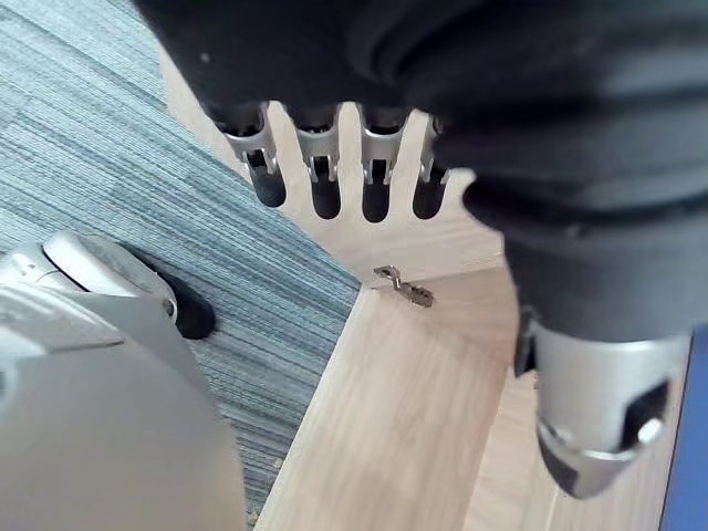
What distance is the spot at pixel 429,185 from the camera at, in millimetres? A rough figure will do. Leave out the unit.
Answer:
125
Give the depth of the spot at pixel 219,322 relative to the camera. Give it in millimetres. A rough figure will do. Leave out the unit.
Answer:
543
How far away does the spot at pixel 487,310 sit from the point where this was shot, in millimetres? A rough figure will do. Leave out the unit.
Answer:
460
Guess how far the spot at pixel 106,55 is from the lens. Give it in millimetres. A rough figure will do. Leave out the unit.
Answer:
516
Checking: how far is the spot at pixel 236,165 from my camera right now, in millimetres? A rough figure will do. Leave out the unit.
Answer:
516
